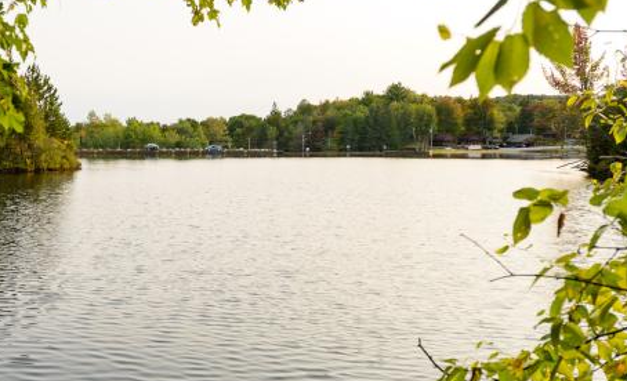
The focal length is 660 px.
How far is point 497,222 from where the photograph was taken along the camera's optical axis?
41.7 meters

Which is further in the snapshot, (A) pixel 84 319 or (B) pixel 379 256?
(B) pixel 379 256

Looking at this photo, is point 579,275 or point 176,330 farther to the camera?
point 176,330

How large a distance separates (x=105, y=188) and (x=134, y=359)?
51.3 meters

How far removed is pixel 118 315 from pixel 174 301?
88.3 inches

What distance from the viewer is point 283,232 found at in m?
35.4

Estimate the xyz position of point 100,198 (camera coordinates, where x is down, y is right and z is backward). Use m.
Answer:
(0.64, -17.45, -51.65)

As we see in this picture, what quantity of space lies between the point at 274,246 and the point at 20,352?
1775cm

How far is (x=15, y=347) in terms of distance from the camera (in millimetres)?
13728

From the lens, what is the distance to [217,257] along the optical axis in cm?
2708

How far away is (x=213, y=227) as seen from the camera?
3690 centimetres

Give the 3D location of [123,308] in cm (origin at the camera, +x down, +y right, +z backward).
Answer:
(333, -536, -1790)

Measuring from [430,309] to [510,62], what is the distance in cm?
1899

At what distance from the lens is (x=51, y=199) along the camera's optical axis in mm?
48580

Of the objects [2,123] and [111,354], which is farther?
[111,354]

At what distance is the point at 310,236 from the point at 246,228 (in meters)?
4.41

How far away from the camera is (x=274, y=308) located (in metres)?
18.8

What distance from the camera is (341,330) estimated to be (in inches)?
662

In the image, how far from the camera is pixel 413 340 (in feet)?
53.6

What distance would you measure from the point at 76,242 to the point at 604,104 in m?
27.1

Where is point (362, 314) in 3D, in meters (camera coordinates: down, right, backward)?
(3.44, 1.26, -18.74)

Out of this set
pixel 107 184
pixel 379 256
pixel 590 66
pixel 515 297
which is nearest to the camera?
pixel 590 66

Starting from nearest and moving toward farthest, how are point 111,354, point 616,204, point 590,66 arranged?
1. point 616,204
2. point 590,66
3. point 111,354
